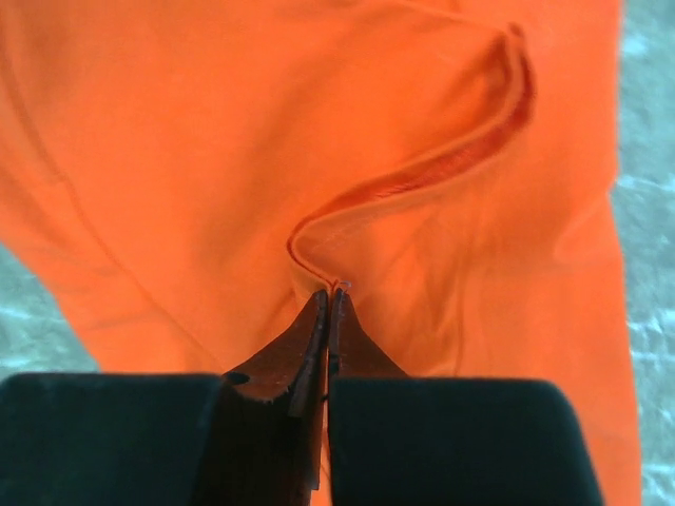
The TCP must translate sideways to align with the cloth at x=214, y=160, by 0.039 m left.
Moving straight along its axis, the tool tip reaches the level of the cloth at x=214, y=160 after 0.032 m.
